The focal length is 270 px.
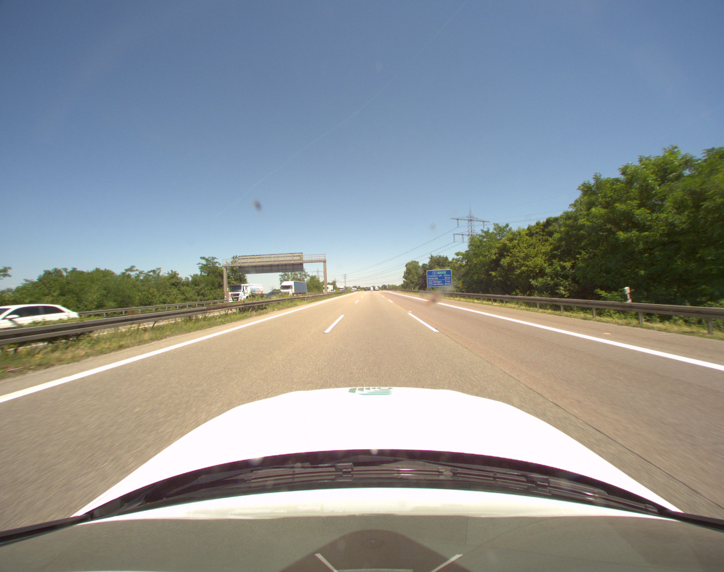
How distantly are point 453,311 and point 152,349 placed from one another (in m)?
13.5

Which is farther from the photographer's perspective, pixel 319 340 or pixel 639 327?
pixel 639 327

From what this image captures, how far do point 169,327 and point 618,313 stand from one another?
18989 mm

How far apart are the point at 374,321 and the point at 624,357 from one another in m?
8.17

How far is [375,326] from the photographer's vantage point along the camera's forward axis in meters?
10.4

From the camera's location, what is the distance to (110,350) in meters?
7.16

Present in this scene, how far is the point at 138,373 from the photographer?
5.08m

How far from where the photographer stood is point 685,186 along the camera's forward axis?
10.9m

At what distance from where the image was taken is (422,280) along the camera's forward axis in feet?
231

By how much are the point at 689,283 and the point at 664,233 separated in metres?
2.79

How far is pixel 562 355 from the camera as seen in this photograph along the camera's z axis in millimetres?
5610

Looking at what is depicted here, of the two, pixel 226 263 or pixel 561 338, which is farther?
pixel 226 263

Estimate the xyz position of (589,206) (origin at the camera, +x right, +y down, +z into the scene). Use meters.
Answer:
(13.56, -4.69, 16.54)

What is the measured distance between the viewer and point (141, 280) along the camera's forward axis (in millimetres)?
38062

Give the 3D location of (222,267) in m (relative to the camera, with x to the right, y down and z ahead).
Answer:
(-32.10, -3.78, 60.03)

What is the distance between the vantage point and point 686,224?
431 inches

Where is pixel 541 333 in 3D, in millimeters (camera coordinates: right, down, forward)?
(5274, 1478, 8181)

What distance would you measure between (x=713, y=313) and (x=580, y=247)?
35.6ft

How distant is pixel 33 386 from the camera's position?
4.46 m

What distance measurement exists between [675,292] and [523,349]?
455 inches

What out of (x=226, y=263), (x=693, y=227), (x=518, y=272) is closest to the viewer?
(x=693, y=227)

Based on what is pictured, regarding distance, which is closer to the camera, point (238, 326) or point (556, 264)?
point (238, 326)

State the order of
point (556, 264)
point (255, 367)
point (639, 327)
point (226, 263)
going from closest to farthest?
1. point (255, 367)
2. point (639, 327)
3. point (556, 264)
4. point (226, 263)
